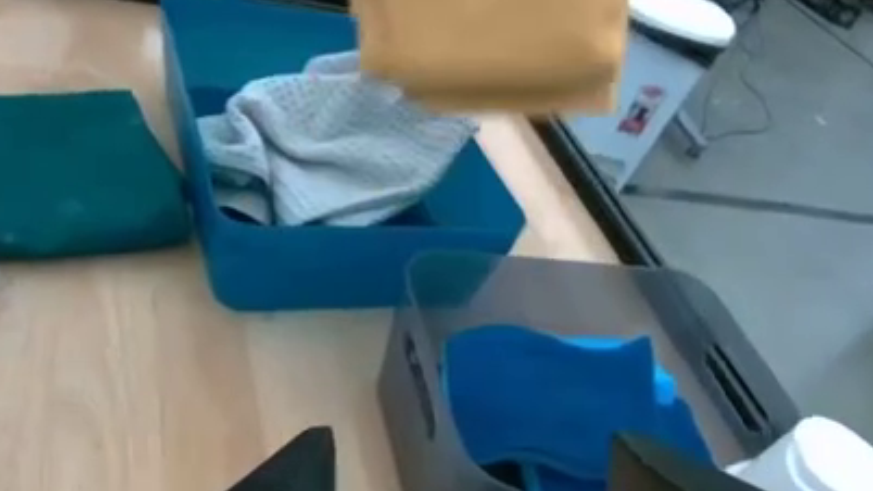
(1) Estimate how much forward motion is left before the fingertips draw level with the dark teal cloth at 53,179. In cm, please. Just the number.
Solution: 29.6
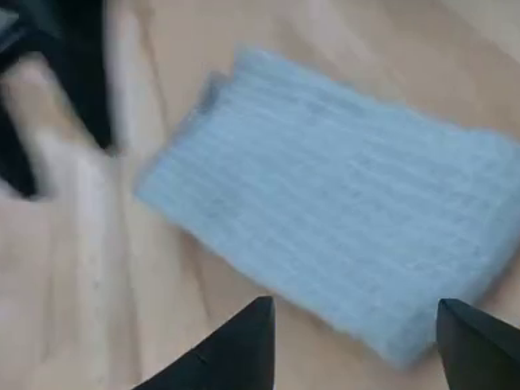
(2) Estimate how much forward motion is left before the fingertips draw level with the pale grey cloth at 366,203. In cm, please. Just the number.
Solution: 8.9
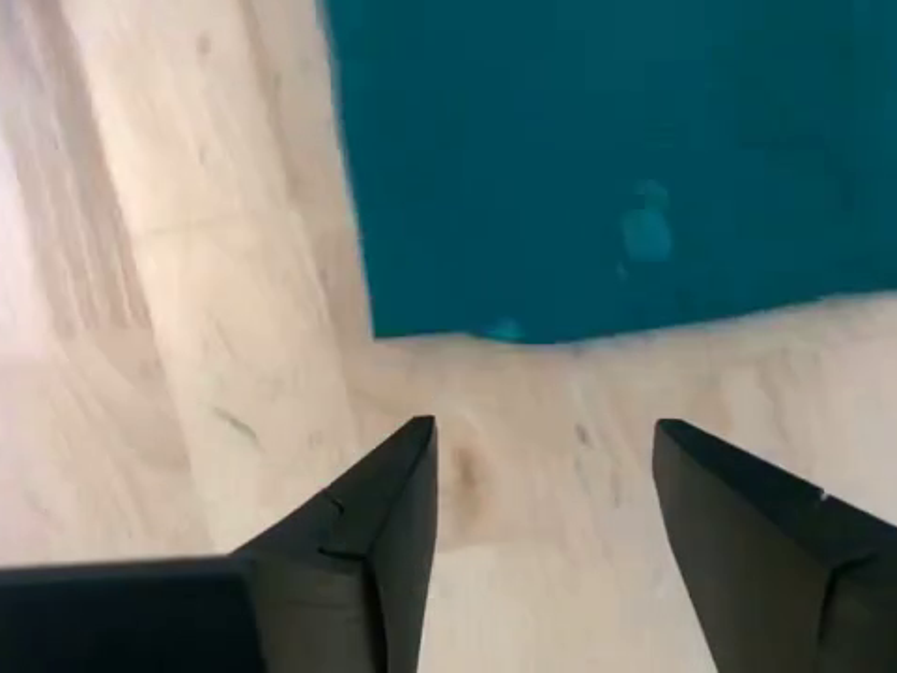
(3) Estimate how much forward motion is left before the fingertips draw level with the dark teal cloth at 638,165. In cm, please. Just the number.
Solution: 5.9
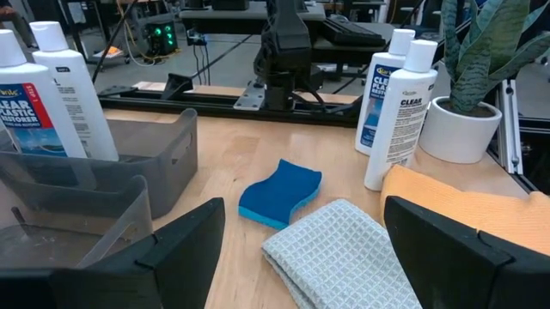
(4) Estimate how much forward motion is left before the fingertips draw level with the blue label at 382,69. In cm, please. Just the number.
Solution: 29.0
